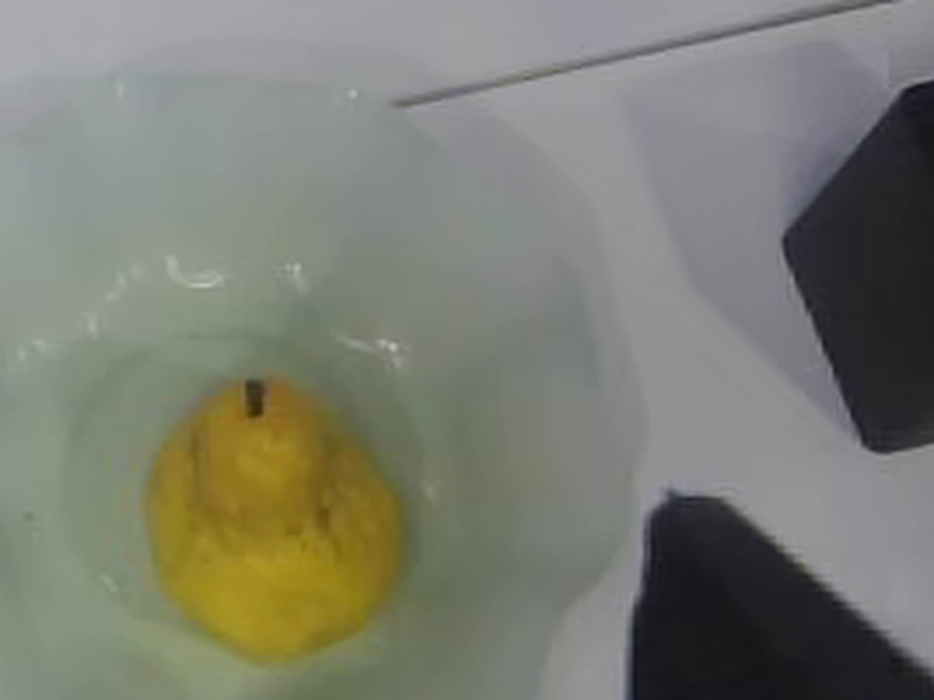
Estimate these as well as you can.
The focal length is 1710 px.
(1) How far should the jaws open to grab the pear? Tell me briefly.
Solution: I'd say 2.8 inches.
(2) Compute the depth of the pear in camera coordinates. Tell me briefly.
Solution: I'd estimate 17.2 inches.
